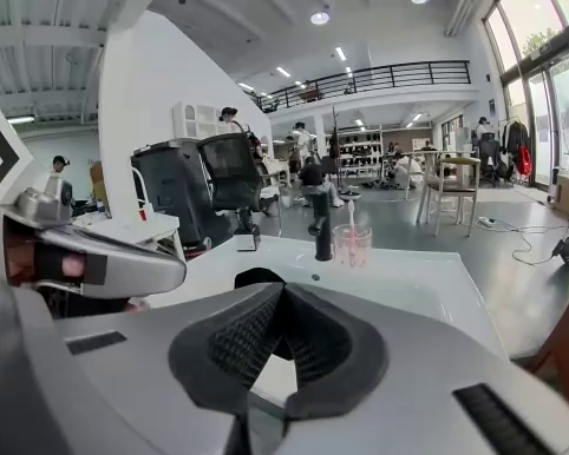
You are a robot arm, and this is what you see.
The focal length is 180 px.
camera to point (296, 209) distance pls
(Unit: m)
2.823 m
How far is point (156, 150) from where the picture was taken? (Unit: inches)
48.2 in
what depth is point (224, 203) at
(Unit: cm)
144.0 cm
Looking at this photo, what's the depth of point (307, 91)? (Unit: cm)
463.4 cm
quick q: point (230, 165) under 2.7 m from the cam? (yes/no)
yes
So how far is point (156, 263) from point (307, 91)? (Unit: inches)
248.5 in
